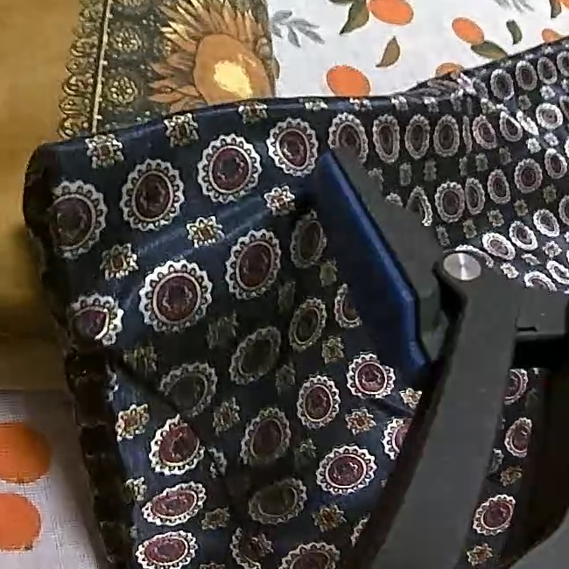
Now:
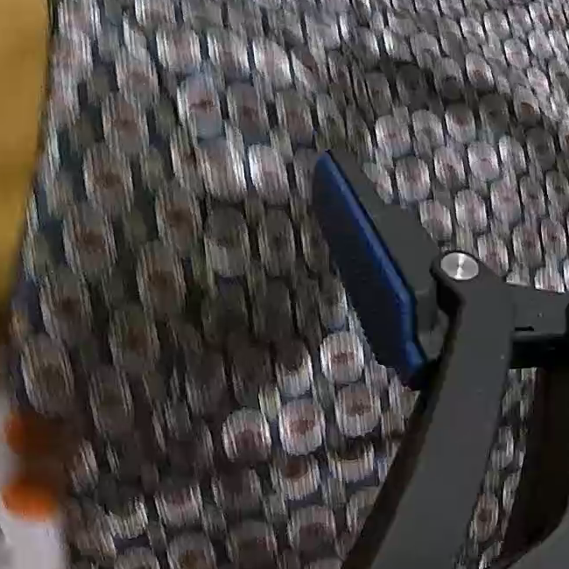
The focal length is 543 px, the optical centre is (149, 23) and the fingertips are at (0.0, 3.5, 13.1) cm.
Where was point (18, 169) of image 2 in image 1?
[27, 143]
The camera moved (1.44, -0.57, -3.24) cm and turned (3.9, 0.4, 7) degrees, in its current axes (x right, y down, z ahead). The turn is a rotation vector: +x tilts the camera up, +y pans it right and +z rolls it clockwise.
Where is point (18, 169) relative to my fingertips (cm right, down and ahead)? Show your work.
In image 1: (27, 143)
Lens distortion: too large to triangulate
Depth ≈ 16.4 cm
Right of the camera ≈ -4.1 cm
Down from the camera ≈ 4.6 cm
Offset = (right, down, depth) - fingertips = (-4.1, 4.6, 16.4) - (0.0, 3.5, 13.1) = (-4.1, 1.1, 3.3) cm
Between the fingers? no
